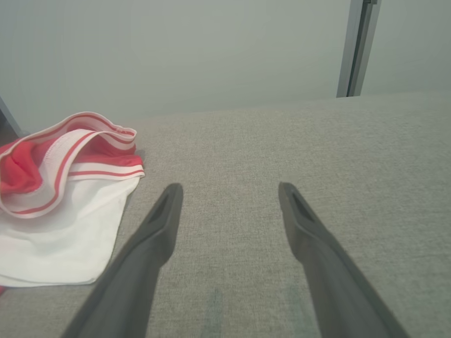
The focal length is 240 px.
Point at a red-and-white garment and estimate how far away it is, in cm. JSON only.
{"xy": [20, 217], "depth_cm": 16.9}
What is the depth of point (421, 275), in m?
0.141
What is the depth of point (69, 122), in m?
0.233
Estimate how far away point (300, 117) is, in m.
0.322
